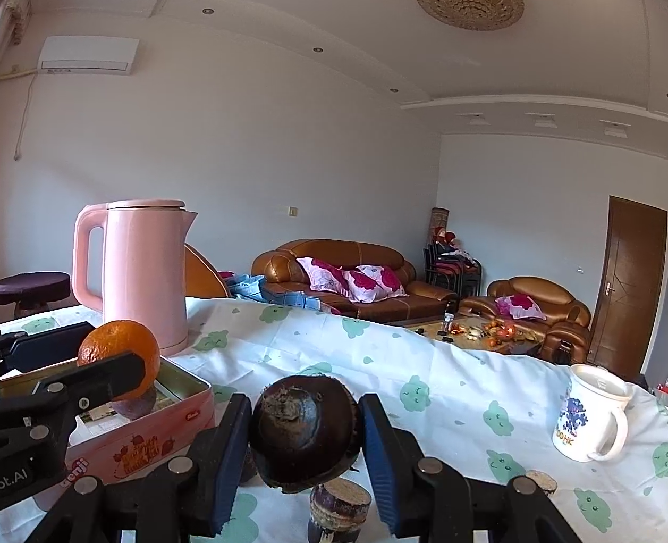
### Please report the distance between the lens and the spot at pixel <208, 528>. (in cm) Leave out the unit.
5.3

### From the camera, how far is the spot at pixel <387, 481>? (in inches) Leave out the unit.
2.8

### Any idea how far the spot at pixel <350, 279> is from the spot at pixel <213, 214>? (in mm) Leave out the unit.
1300

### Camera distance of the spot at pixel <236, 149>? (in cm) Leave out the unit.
263.5

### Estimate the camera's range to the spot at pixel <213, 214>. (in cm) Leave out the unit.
259.4

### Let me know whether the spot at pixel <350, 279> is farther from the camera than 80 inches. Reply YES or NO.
YES

